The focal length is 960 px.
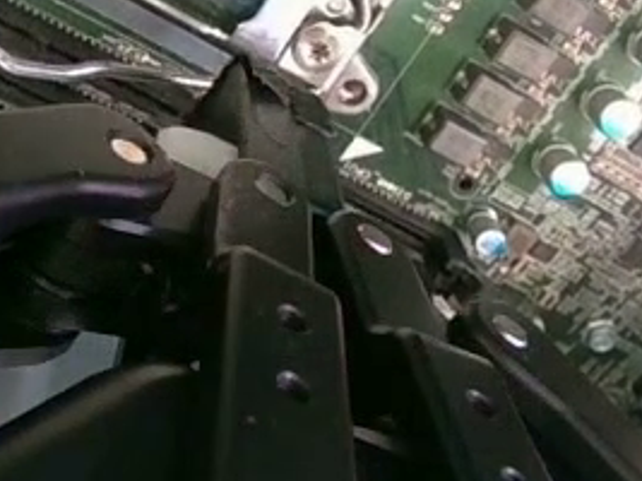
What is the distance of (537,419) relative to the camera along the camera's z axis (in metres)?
0.116

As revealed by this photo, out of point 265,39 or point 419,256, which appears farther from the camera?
point 419,256

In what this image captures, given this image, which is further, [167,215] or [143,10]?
[143,10]

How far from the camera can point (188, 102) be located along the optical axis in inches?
7.17

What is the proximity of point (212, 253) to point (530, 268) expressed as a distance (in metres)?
0.122

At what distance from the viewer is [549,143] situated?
199mm

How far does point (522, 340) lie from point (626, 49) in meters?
0.086

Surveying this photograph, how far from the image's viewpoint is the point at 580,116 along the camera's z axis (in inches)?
7.75

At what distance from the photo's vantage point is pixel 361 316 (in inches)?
4.48

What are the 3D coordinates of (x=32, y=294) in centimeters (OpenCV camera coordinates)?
(-3.3, 0.6, 10.7)

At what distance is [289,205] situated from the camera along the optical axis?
128mm

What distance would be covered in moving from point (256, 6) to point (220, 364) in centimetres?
10.0

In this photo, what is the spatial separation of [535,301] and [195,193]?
4.63 inches

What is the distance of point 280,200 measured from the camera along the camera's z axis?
5.10 inches

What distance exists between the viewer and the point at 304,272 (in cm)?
11.3

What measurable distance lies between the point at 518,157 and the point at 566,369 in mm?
81

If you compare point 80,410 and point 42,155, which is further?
point 42,155

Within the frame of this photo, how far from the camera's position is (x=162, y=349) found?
0.107 meters

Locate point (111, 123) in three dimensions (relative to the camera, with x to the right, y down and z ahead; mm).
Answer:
(-26, -14, 115)

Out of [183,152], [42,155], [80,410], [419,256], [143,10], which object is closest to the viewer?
[80,410]

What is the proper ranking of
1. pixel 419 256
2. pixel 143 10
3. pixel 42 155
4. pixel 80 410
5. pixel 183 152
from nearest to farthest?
1. pixel 80 410
2. pixel 42 155
3. pixel 183 152
4. pixel 143 10
5. pixel 419 256

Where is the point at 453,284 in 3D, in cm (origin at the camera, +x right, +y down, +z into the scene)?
(2.6, 0.9, 20.0)

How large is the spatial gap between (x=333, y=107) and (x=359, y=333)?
3.25 inches
